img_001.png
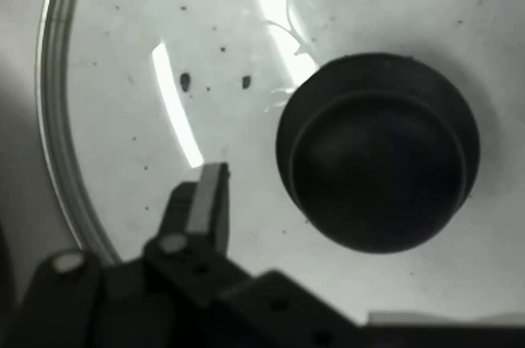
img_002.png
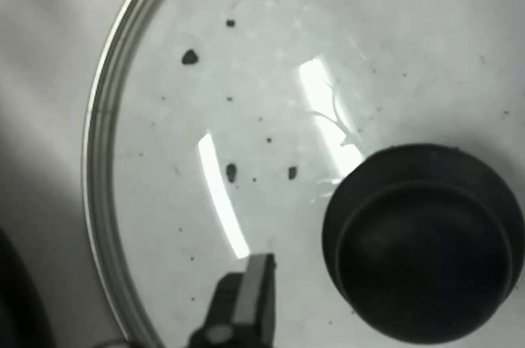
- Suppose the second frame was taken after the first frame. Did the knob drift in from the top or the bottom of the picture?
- the top
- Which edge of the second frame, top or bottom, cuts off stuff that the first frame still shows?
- bottom
